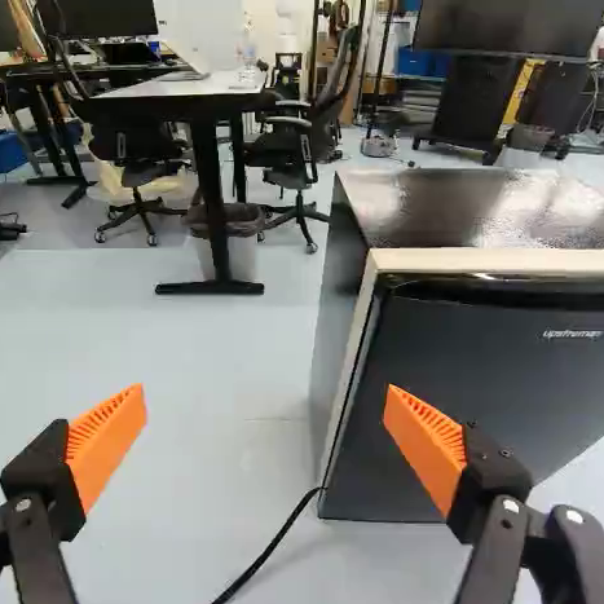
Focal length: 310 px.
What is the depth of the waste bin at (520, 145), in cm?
343.7
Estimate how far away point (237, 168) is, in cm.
222.8
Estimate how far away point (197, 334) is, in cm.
140.5
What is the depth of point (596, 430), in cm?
51.1
